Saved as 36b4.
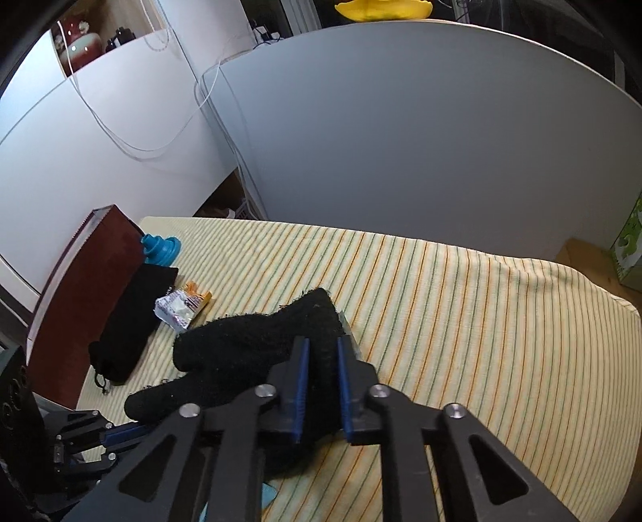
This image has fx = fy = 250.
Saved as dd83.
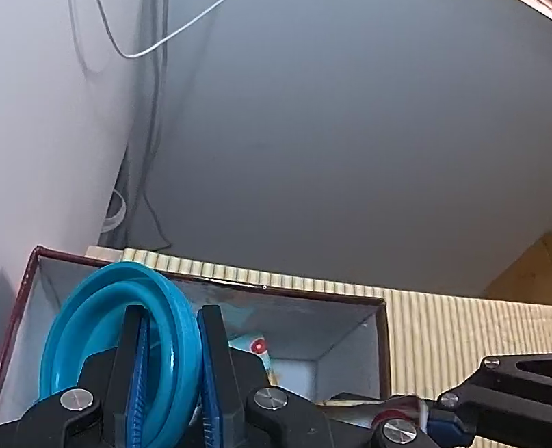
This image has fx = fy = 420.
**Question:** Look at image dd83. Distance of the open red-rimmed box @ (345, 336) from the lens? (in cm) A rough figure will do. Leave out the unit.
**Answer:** 24

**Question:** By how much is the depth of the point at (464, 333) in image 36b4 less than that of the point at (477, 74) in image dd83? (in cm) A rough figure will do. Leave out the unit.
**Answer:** 42

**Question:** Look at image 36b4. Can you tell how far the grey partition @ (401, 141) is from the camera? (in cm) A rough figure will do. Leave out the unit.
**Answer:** 43

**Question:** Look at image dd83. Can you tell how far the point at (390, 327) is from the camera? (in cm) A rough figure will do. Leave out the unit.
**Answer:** 32

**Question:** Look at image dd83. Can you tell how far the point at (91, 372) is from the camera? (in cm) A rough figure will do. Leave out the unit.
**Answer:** 9

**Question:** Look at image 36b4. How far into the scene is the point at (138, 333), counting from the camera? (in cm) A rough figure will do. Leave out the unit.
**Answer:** 20

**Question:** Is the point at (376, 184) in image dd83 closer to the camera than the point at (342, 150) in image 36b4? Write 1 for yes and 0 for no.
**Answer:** 0

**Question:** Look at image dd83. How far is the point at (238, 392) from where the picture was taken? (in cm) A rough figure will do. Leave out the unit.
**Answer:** 8

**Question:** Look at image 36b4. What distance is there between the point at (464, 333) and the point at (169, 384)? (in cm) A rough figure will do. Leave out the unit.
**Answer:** 21

